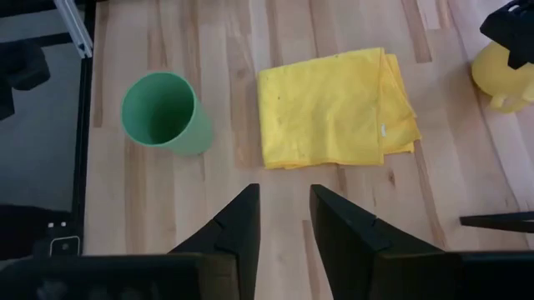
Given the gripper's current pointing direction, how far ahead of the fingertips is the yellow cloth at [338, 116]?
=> about 27.9 cm
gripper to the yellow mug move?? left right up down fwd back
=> 28.5 cm to the right; 1.6 cm up; 24.5 cm forward
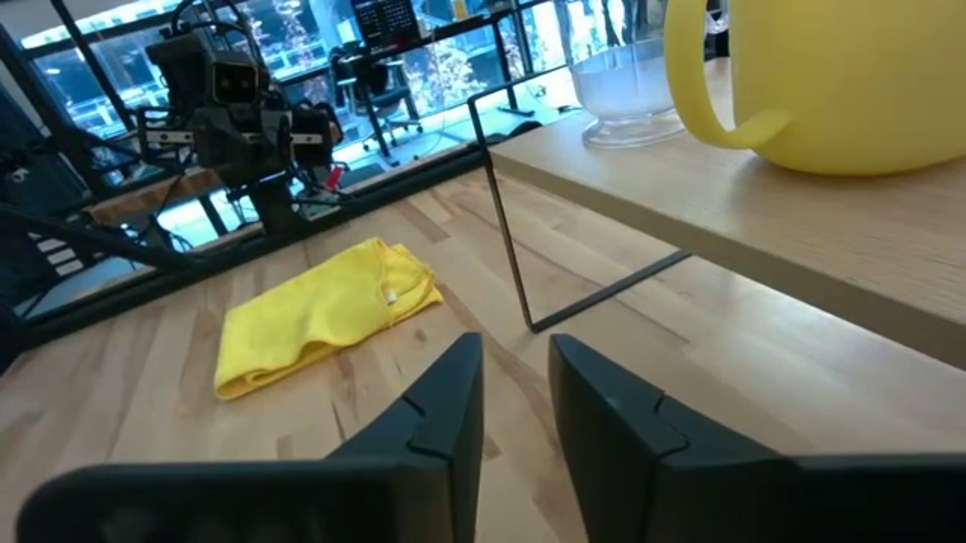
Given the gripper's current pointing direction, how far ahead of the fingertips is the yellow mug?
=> about 5.0 cm
